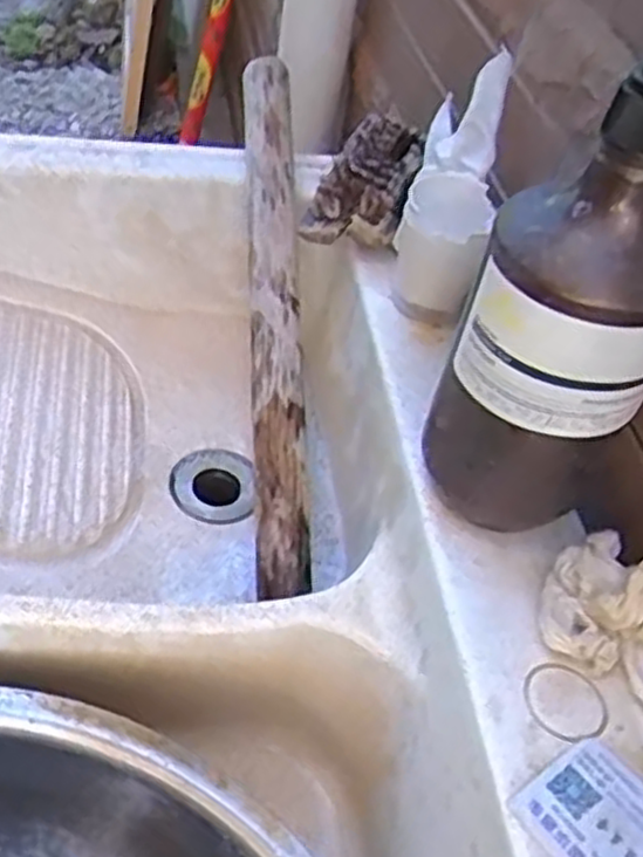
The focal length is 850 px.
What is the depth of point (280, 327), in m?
0.556
